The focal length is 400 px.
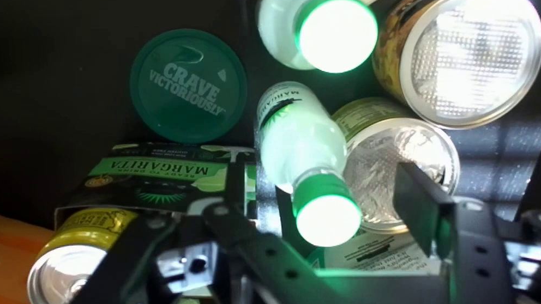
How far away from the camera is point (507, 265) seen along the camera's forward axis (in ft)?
0.309

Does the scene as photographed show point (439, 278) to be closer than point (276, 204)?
Yes

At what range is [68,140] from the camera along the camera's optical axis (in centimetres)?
31.2

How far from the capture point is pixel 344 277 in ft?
0.320

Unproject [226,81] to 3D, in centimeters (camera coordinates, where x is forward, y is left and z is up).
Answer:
(29.7, 3.4, 5.3)

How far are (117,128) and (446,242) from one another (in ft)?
0.842

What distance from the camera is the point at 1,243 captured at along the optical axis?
0.295m

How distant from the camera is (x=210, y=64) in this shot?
0.292 m

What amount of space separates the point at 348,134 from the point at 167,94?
13.7cm

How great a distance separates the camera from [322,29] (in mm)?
135

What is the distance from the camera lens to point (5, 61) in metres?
0.286

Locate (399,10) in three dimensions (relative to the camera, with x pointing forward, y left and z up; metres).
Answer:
(0.273, -0.087, 0.097)

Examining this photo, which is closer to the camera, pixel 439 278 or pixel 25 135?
pixel 439 278

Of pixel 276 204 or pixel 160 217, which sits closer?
pixel 160 217

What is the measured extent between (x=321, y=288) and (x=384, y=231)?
0.223m

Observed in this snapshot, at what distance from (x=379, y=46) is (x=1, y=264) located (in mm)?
306

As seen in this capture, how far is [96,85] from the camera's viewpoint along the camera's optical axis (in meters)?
0.297

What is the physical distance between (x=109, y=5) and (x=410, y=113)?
0.223 meters

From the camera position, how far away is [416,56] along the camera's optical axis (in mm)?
246

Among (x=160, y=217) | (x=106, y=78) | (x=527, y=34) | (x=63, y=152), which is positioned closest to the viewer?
(x=160, y=217)

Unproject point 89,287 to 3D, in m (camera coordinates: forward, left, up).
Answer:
(0.089, 0.041, -0.030)

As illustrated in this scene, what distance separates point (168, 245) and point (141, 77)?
0.212 meters

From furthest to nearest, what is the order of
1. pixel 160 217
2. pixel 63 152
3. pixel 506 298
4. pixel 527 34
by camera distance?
pixel 63 152 > pixel 527 34 > pixel 160 217 > pixel 506 298
